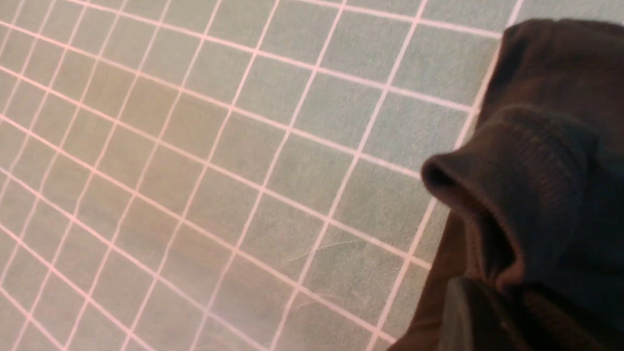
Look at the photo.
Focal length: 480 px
Query: Which sits in front relative to the camera, the spot at pixel column 260, row 222 or the spot at pixel column 472, row 60?
Result: spot at pixel column 472, row 60
Query: If you stretched a string from the spot at pixel column 472, row 60 straight to the spot at pixel column 260, row 222, how long would it be, in inches?
Result: 6.8
Query: Compute the depth of the spot at pixel column 369, row 211 in camera coordinates. [inches]
Result: 11.6
Query: farther from camera: the spot at pixel column 131, row 58 than the spot at pixel column 414, row 77? Write 1 for yes and 0 for no.
Result: 1
Query: Depth of the spot at pixel column 155, row 91 from the viewer, in inches?
Result: 17.3
Query: how far apart the spot at pixel column 131, row 58 and the spot at pixel column 155, row 91
[inches]
Result: 2.3
Query: Report the depth value at the spot at pixel column 246, row 246. [inches]
Result: 13.4
